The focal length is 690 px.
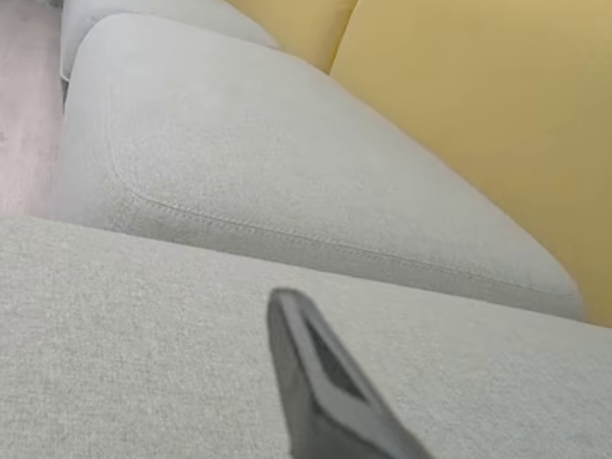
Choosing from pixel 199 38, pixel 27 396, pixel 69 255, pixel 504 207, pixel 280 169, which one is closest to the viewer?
pixel 27 396

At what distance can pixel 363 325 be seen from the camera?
1.406ft

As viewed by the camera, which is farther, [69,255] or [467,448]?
[69,255]

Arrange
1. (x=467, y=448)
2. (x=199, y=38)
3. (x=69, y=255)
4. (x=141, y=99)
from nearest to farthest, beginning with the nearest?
(x=467, y=448) < (x=69, y=255) < (x=141, y=99) < (x=199, y=38)

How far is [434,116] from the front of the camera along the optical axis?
4.259 feet

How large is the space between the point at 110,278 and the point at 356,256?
1.173 ft

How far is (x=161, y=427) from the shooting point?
0.271 meters

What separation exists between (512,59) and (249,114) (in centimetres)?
47.6

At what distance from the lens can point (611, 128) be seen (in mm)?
957

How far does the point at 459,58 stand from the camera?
4.201 ft

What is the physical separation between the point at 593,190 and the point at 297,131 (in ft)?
1.204

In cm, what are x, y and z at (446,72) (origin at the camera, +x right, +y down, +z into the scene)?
(23.5, -27.3, 130.7)

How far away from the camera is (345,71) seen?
1.682 meters

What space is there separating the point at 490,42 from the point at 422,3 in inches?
10.91

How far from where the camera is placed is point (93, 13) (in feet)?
5.488

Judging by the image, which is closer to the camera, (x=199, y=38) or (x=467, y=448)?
(x=467, y=448)

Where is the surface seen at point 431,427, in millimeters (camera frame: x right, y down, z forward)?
(57, 94, 346)

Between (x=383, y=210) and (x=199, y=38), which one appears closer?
(x=383, y=210)

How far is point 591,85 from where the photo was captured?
1.002m

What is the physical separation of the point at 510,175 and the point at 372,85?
533 millimetres

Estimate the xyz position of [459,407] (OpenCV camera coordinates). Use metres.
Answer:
(0.075, 0.091, 0.374)

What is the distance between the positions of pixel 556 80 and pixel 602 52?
7.3 cm

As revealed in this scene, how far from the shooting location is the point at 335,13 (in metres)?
1.792
